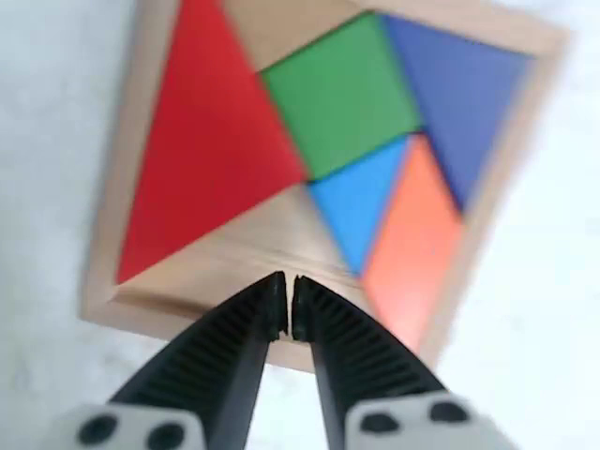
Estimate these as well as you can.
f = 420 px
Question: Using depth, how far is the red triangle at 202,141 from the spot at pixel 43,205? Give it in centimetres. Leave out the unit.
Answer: 5.8

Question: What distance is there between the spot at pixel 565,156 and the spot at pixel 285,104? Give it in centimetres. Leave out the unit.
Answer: 9.2

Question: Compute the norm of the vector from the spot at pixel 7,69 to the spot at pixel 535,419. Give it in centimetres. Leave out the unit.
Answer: 21.3

